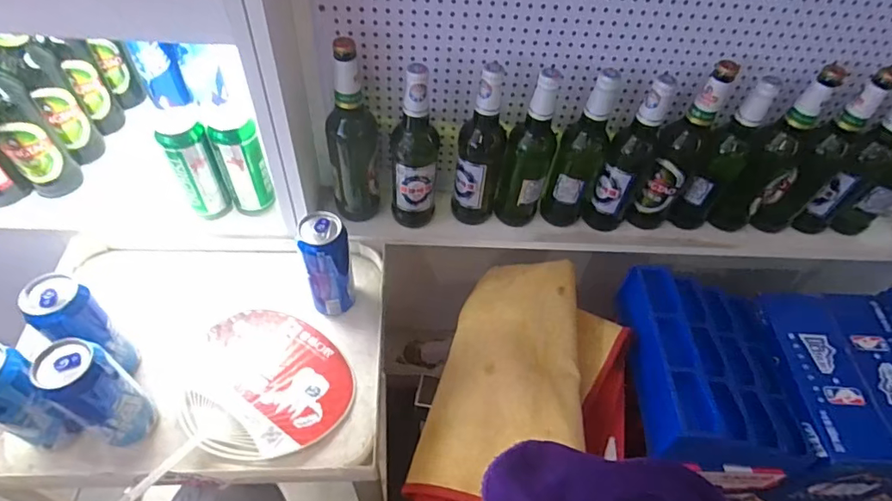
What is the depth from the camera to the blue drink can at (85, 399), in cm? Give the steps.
Opposite edges: (48, 346), (142, 440)
Actual size across the line of sight: about 15.0 cm
Size in pixels = sqrt((142 - 48)^2 + (440 - 346)^2) = 133 px
Focal length: about 510 px
Distance = focal length * actual size / size in pixels = 510 * 15.0 / 133 = 57.5 cm
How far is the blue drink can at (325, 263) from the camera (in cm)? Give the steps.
Opposite edges: (318, 211), (331, 316)
Actual size across the line of sight: about 14.5 cm
Size in pixels = sqrt((331 - 318)^2 + (316 - 211)^2) = 106 px
Distance = focal length * actual size / size in pixels = 510 * 14.5 / 106 = 69.8 cm
